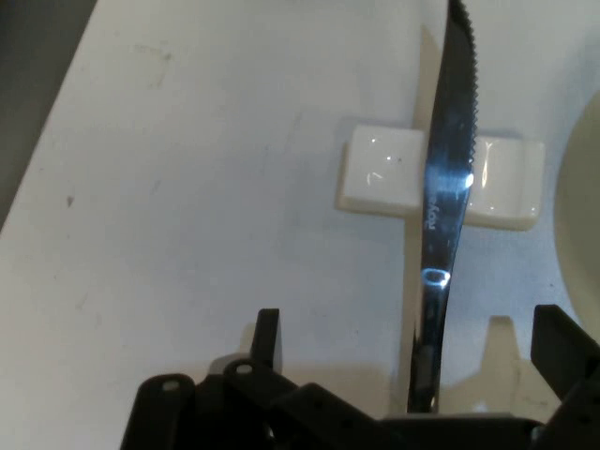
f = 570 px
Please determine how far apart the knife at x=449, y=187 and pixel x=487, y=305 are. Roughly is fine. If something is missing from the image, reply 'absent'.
48 mm.

